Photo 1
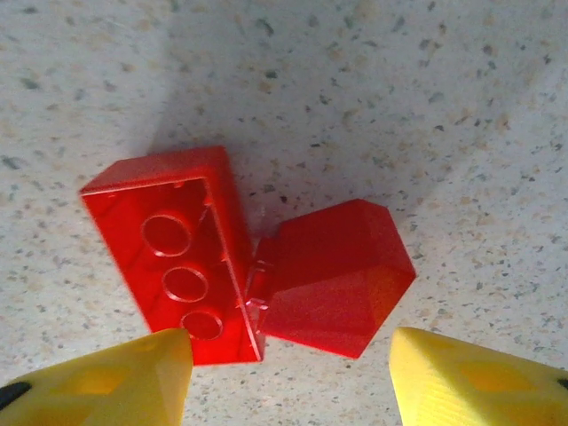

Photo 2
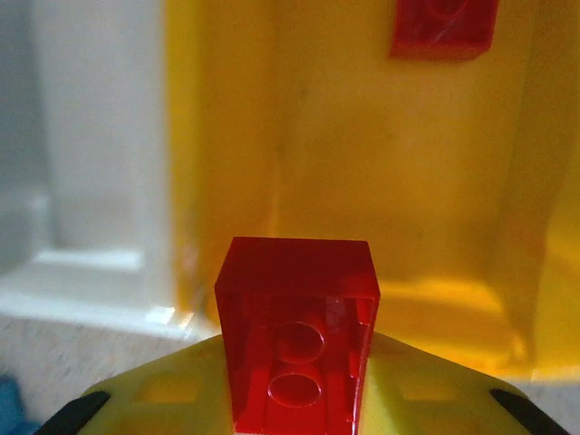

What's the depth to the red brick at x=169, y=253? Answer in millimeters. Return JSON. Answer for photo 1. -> {"estimate_mm": 88}
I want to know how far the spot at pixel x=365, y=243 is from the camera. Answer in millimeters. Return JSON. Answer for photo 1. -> {"estimate_mm": 85}
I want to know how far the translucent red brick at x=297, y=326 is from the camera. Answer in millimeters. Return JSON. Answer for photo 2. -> {"estimate_mm": 73}
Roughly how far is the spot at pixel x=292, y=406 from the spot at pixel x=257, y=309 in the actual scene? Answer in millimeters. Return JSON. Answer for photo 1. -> {"estimate_mm": 91}
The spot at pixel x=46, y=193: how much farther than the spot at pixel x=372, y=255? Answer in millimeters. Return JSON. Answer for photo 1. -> {"estimate_mm": 26}
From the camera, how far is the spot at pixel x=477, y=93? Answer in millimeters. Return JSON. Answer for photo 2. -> {"estimate_mm": 139}
